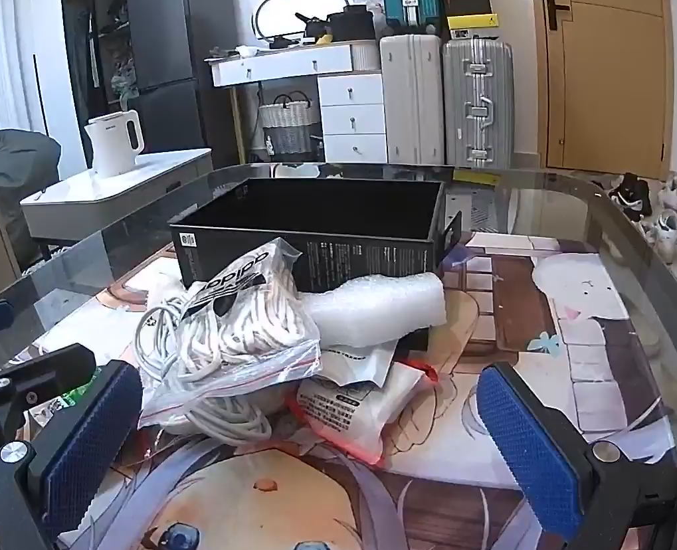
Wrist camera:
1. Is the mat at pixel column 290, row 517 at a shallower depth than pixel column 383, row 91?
Yep
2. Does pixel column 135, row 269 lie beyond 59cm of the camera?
Nope
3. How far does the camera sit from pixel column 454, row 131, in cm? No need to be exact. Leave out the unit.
186
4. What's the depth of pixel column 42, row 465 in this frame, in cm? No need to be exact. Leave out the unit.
6
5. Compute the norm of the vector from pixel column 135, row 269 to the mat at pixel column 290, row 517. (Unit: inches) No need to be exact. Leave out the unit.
12
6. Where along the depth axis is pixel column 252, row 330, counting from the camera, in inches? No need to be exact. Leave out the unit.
6
